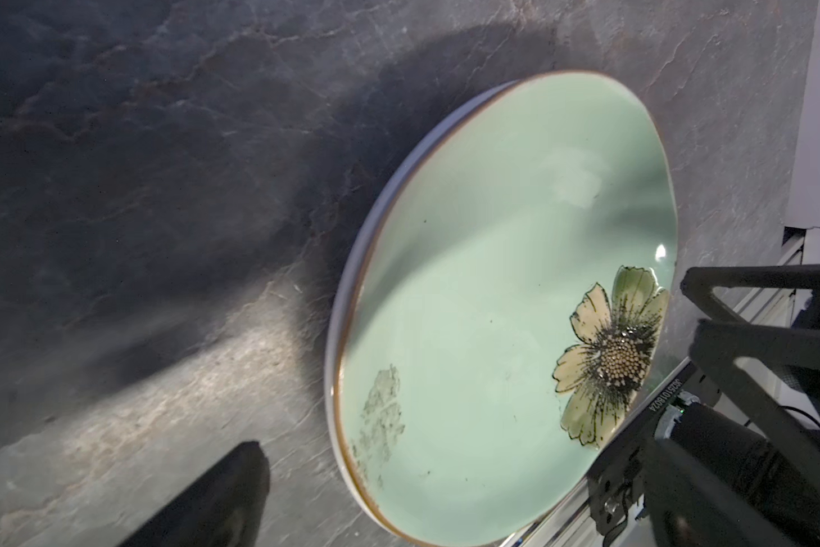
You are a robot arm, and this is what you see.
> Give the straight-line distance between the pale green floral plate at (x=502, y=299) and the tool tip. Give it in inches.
3.4 in
